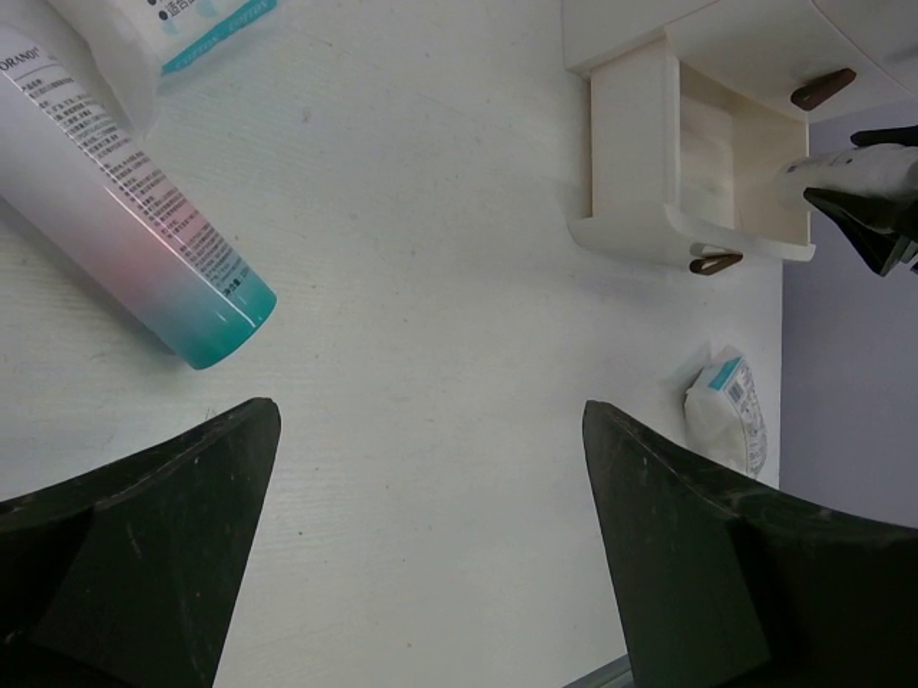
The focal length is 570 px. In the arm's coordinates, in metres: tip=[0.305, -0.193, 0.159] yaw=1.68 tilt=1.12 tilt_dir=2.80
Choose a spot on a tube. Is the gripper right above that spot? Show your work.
Tube: pixel (75, 172)
Spot straight below the gripper: (231, 400)
Offset right in the image ≈ -0.069 m
Offset up in the image ≈ 0.076 m
Image right, in the arm's axes = (cos(yaw), sin(yaw)) = (cos(1.68), sin(1.68)) = (-0.109, 0.994)
Image up, in the arm's axes = (-sin(yaw), cos(yaw)) = (-0.994, -0.109)
Move = offset right × image right + offset up × image up = -0.069 × (-0.109, 0.994) + 0.076 × (-0.994, -0.109) = (-0.068, -0.077) m
Goal = tip + move = (0.305, -0.193) + (-0.068, -0.077) = (0.237, -0.270) m
Distance to move = √((-0.068)² + (-0.077)²) = 0.103 m
Lined up (within 0.02 m)? 0.103 ≥ 0.02, so no
